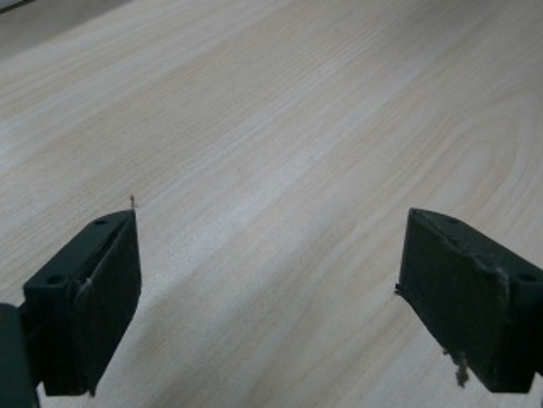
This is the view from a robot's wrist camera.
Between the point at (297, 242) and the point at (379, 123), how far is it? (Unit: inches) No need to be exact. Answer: 3
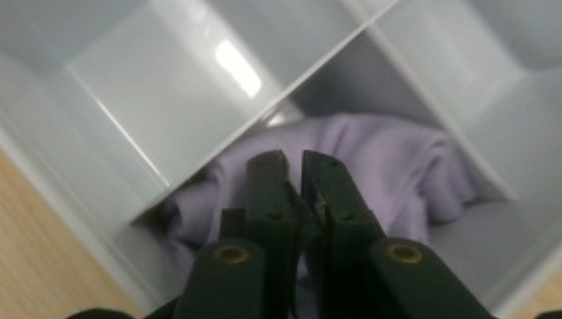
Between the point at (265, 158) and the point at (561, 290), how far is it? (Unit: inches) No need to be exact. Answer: 6
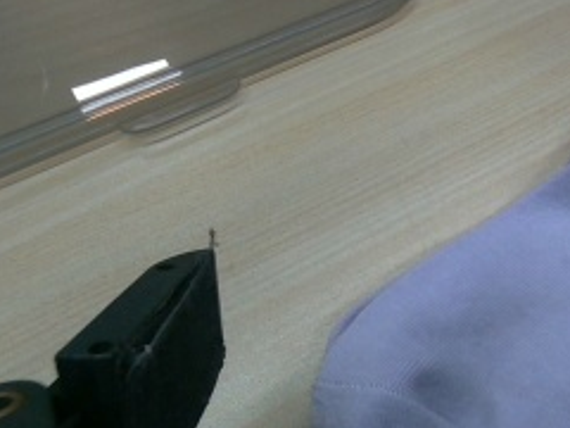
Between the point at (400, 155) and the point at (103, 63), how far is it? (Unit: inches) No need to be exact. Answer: 4
